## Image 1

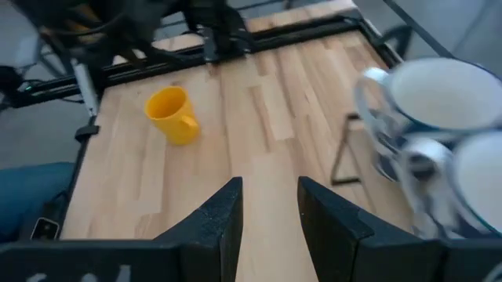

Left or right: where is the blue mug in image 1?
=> right
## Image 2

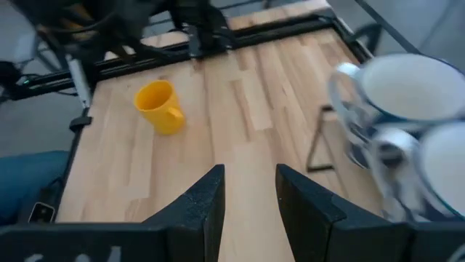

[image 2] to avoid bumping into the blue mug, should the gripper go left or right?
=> left
